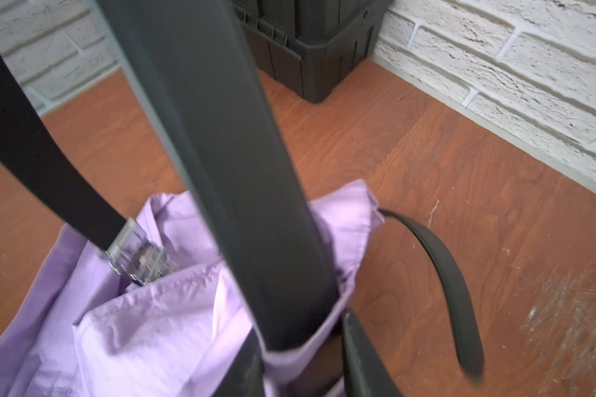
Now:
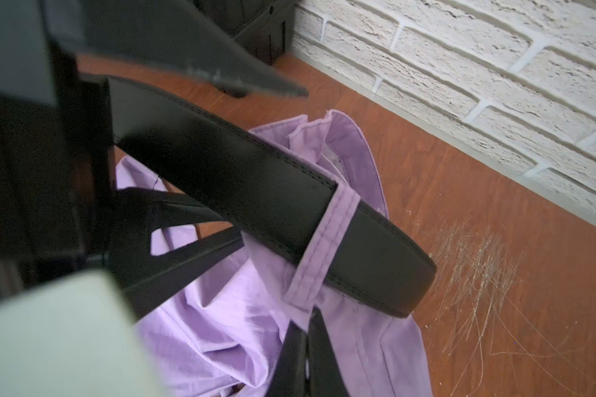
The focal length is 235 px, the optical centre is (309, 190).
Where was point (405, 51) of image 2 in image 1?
[517, 61]
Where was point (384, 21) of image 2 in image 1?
[494, 26]
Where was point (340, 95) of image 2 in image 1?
[426, 107]
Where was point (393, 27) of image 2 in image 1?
[505, 33]
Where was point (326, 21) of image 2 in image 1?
[419, 26]
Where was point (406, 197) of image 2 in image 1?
[502, 232]
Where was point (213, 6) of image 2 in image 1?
[311, 12]
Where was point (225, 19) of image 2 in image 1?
[321, 25]
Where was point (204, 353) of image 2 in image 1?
hidden
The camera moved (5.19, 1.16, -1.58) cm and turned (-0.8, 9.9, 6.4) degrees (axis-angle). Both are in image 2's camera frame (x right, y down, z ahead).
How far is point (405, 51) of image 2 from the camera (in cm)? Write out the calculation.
In image 1: (517, 61)
Lens distortion: small, but non-square pixels can throw off triangulation
Depth ≈ 38.2 cm
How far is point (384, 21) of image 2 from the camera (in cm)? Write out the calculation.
In image 1: (494, 26)
Lens distortion: small, but non-square pixels can throw off triangulation
Depth ≈ 36.4 cm
